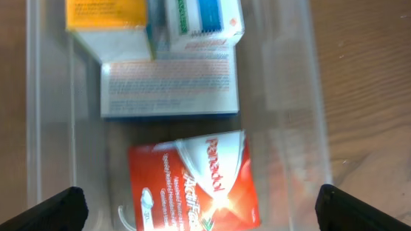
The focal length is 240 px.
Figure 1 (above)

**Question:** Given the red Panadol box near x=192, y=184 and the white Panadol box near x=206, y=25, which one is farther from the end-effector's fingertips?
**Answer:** white Panadol box

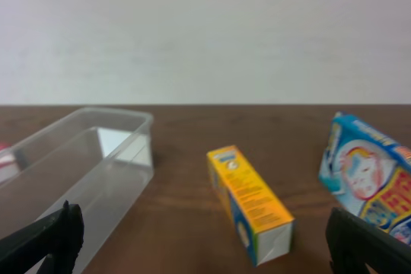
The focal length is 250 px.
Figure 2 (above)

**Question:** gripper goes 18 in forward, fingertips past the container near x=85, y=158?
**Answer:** Yes.

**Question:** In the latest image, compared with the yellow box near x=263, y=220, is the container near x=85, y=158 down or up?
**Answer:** up

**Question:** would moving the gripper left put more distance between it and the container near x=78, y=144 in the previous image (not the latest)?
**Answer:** No.

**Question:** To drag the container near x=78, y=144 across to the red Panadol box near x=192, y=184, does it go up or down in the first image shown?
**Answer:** down

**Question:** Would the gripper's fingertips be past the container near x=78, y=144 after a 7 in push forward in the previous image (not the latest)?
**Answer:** Yes.

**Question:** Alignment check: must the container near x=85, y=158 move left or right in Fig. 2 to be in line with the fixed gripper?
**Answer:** right

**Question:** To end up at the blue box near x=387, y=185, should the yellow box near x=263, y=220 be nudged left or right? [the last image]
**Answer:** right

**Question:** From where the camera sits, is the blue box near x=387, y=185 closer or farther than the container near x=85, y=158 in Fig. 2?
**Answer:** closer

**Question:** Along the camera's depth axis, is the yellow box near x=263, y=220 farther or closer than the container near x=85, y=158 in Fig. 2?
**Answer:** closer

